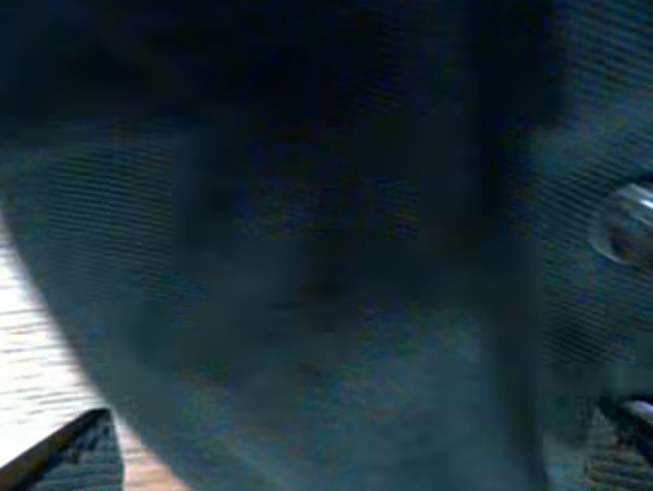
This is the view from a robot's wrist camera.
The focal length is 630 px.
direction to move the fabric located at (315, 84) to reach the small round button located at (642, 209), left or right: right
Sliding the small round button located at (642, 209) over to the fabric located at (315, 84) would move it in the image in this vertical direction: up.
